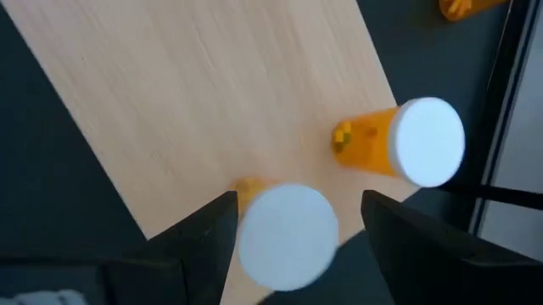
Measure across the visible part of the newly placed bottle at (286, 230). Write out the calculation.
True size: about 4.4 cm
Edge pixels: (281, 183), (293, 289)
Apparent size = sqrt((293 - 281)^2 + (289 - 183)^2) = 107 px
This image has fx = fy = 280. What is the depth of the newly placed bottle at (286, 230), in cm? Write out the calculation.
Depth = focal length * true size / apparent size = 280 * 4.4 / 107 = 11.5 cm
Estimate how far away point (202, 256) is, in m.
0.068
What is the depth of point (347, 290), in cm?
25.4
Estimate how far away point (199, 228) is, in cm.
7.2
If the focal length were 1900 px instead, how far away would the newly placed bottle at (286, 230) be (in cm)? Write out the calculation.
Depth = focal length * true size / apparent size = 1900 * 4.4 / 107 = 78.1 cm
